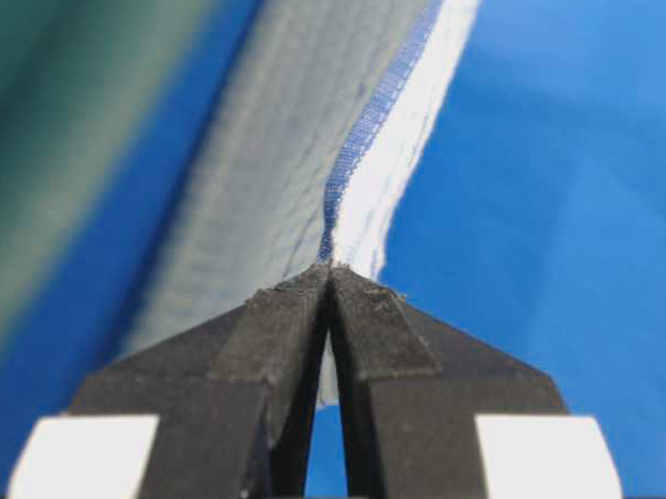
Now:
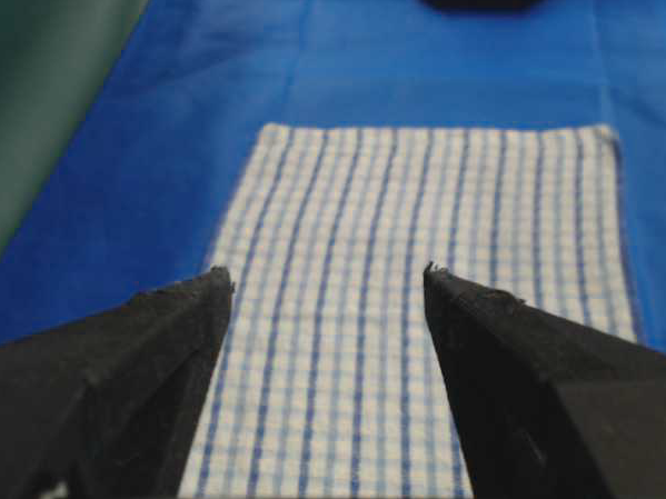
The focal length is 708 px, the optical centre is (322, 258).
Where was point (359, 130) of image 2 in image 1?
out of view
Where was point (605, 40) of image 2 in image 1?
out of view
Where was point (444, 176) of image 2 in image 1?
out of view
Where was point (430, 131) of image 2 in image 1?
out of view
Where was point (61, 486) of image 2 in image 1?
on the gripper
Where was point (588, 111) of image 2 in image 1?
out of view
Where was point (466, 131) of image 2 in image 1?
out of view
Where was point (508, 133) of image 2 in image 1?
out of view
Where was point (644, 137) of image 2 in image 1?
out of view
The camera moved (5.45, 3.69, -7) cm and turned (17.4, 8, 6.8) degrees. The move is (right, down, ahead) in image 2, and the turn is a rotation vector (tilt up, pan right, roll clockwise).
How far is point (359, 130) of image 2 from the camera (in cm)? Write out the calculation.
Same point in image 1: out of view, so can't triangulate
Estimated depth ≈ 55.7 cm
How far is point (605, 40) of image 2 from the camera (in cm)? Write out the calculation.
Same point in image 1: out of view, so can't triangulate
Estimated depth ≈ 60.7 cm
